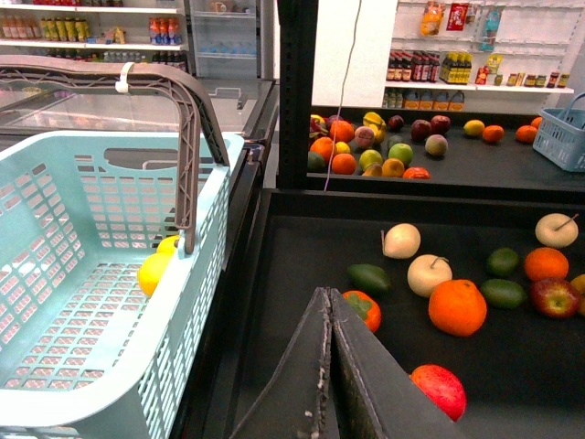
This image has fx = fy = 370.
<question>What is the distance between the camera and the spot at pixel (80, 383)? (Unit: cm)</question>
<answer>Roughly 37.5 cm from the viewpoint.</answer>
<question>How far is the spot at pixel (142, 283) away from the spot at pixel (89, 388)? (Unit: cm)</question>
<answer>About 28.4 cm, straight-line.</answer>
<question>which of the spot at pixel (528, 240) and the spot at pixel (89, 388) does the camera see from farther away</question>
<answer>I'd go with the spot at pixel (528, 240).</answer>
